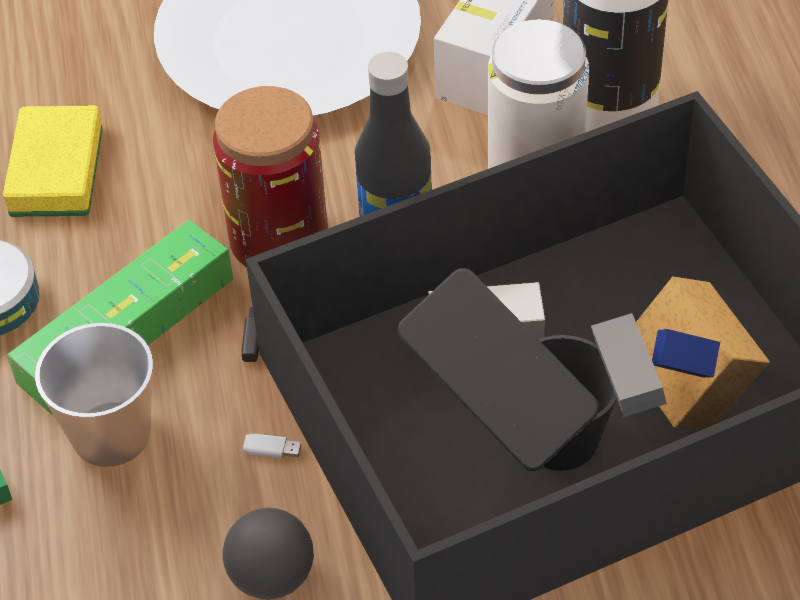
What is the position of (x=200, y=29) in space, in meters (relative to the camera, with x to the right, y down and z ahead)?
(-0.188, -0.254, 1.778)

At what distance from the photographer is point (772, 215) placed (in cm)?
148.5

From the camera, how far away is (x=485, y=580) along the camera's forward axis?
133.7 cm

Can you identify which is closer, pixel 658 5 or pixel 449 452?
pixel 449 452

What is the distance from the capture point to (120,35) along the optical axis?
5.867 feet

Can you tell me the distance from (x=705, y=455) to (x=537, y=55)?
37.8 cm

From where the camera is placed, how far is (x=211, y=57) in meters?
1.76

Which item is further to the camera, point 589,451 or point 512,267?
point 512,267

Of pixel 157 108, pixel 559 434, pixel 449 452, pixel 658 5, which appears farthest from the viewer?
pixel 157 108

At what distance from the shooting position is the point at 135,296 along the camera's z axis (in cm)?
153.3

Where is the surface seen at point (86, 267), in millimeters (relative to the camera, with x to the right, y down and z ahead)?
(-267, -28, 1607)

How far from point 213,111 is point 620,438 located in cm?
50.6

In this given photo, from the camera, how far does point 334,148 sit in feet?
5.53

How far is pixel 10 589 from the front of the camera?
4.626ft

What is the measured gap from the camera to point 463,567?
4.297 ft

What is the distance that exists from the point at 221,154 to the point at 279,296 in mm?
124

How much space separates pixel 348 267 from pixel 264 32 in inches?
14.52
